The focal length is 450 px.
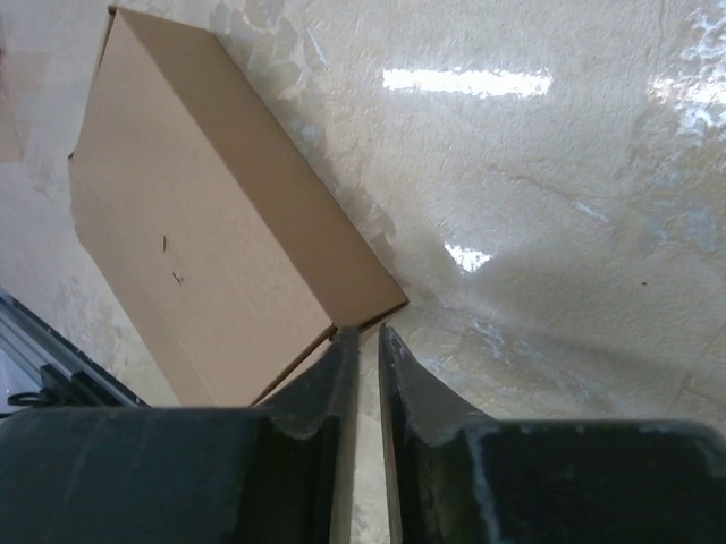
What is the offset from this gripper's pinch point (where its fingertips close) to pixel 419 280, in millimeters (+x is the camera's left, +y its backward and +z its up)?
(-21, -42, 17)

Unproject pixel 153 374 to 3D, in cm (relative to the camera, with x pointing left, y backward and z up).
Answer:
(18.2, -36.9, -8.0)

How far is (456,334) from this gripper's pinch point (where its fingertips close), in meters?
0.052

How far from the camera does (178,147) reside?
0.611 feet

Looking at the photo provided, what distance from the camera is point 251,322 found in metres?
0.181

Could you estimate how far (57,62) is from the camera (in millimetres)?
353

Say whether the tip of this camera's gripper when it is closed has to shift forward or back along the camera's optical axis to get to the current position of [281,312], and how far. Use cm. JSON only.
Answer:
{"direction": "forward", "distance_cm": 2.0}

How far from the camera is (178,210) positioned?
19.5 cm

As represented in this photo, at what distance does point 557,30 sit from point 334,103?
0.313 ft

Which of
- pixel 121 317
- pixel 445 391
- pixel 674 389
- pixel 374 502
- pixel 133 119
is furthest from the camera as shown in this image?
pixel 121 317

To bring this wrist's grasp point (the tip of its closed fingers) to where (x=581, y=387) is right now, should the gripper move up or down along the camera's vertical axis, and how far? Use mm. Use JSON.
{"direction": "down", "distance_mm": 21}

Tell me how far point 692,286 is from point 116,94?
243mm

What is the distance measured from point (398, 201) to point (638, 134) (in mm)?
89

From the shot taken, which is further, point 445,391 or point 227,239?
point 227,239

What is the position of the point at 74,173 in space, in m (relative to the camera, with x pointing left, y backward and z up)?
(0.166, -0.246, 0.059)

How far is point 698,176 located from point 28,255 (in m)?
0.610

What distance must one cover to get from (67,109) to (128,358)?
215 millimetres

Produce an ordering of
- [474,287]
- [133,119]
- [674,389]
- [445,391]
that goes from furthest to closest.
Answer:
[133,119] → [474,287] → [674,389] → [445,391]

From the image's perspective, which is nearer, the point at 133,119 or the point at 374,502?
the point at 133,119

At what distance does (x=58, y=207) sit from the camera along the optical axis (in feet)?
1.369

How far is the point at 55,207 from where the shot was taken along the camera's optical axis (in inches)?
16.59

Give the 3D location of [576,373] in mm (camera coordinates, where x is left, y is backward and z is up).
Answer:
(-73, -159, -34)

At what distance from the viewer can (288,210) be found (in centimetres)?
18.2

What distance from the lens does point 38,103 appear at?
1.288ft

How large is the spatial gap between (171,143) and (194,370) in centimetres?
10.5

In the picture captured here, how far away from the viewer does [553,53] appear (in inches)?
5.56

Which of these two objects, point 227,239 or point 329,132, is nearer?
point 227,239
